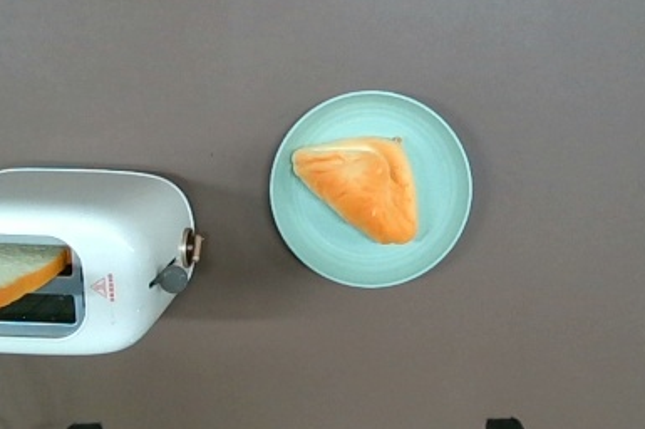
**The arm must reach the orange pastry, starting from the cream-white toaster; which direction across the image is that, left or right?
A) left
B) right**
B)

**For a loop over y counting up from 0 in top-left-origin pixel coordinates, which is reached first, the toaster button at (171, 279) or the orange pastry?
A) the toaster button
B) the orange pastry**
B)

**If the arm was aimed at the toaster button at (171, 279) but stopped at the orange pastry, on which side of its target did it miss, right or left?
A) right
B) left**
A)

